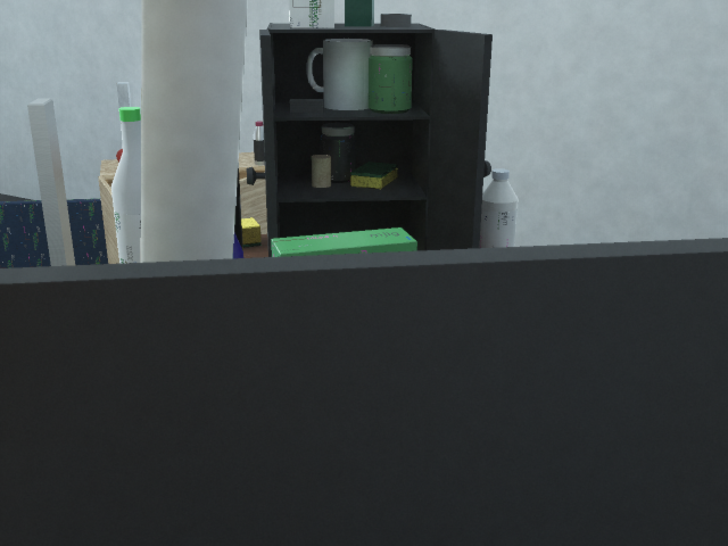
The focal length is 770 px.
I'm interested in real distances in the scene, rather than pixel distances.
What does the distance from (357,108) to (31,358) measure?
1.013 meters

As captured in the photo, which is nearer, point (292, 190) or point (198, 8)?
point (198, 8)

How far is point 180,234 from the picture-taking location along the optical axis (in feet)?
2.080

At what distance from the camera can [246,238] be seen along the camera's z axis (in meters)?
1.463

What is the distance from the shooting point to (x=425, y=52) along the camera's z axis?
126.0cm

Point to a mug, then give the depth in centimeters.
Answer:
(342,73), 127.5 centimeters

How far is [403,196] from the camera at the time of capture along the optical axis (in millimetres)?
1295

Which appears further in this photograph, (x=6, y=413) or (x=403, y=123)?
(x=403, y=123)

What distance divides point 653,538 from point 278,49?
1.110 metres

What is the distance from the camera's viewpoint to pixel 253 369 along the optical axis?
36.4 cm

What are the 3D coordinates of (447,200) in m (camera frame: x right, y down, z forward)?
(0.135, -0.117, 1.244)

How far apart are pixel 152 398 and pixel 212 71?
30.6 cm

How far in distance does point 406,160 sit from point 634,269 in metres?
1.091

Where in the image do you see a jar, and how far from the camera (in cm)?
[390,79], 123.9 cm

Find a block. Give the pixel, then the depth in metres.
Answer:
[306,105], 1.269 metres

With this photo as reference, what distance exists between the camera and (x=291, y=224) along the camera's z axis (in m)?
1.469

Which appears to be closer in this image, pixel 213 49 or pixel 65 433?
pixel 65 433

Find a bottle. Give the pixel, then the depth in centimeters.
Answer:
(498, 212), 135.5 centimeters

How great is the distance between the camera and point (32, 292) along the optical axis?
336 millimetres

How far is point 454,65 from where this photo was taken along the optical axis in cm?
116.7

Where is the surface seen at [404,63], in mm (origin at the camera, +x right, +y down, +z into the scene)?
(65, -337, 1237)
